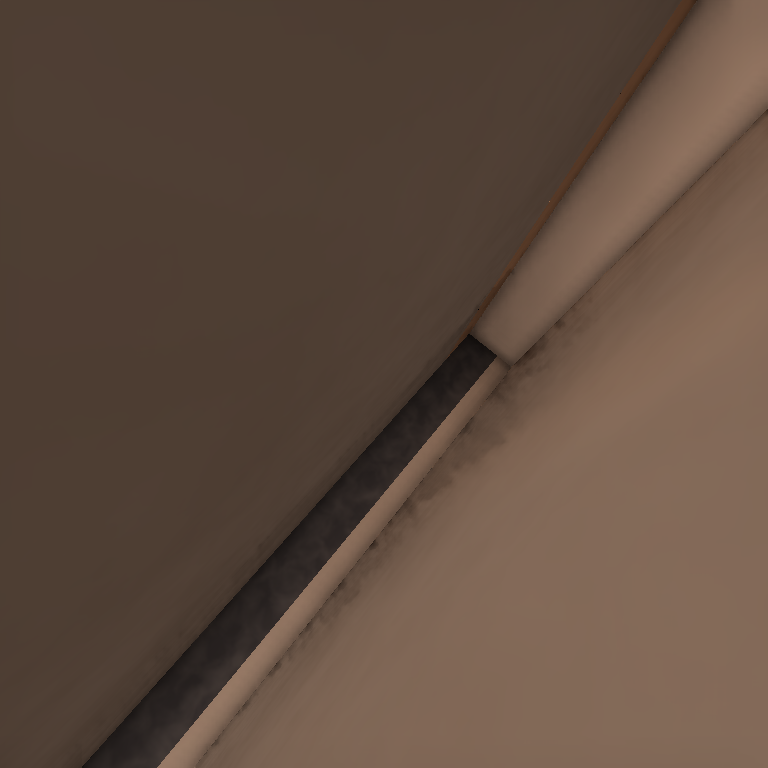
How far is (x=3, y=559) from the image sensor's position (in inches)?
6.09

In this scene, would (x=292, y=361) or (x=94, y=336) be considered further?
(x=292, y=361)

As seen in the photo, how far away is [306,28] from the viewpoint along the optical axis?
10.6 cm

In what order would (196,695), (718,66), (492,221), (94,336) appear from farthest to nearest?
(196,695)
(718,66)
(492,221)
(94,336)

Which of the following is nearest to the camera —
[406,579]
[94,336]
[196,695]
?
[94,336]

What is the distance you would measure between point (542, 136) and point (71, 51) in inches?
15.06

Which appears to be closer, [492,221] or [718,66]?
[492,221]

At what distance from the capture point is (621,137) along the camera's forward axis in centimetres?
69.3

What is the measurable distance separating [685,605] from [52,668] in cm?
34.9

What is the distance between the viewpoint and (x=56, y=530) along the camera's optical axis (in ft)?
0.558

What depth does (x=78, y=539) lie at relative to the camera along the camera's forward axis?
19.0cm

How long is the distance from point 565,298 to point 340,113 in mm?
932

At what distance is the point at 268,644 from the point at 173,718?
197mm

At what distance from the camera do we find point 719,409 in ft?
0.487

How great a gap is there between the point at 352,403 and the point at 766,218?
372 mm

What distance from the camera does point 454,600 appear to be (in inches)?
9.42

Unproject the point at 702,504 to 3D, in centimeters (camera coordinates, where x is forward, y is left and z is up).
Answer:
(12.1, -8.5, -3.2)

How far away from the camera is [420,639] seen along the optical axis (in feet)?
0.791

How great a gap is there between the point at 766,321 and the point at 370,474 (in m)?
0.953

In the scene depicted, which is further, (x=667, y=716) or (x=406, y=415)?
(x=406, y=415)

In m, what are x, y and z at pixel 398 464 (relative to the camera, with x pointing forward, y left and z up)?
(1.092, -0.035, -0.194)

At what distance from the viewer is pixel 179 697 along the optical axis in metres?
0.847

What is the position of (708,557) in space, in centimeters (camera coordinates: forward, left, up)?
(10.5, -7.5, -4.0)
